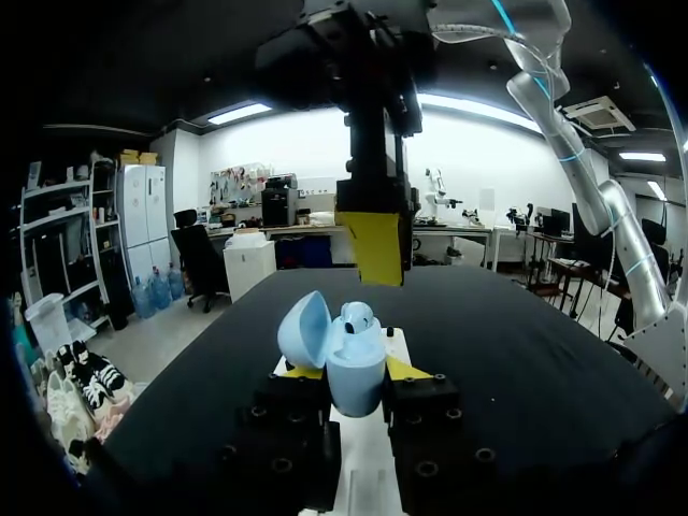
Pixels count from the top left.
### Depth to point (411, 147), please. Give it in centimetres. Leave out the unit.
267

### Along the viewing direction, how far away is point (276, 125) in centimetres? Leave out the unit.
269

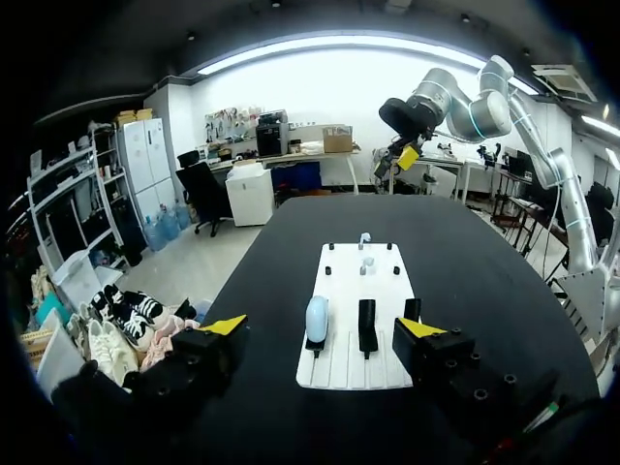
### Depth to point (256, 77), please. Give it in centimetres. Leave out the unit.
232

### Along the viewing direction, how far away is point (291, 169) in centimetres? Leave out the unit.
271

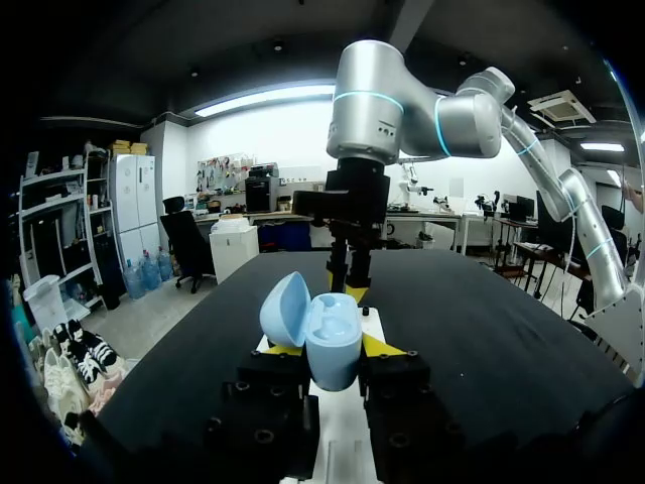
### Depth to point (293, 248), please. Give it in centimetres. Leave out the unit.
286

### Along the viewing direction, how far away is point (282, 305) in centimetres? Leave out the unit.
9

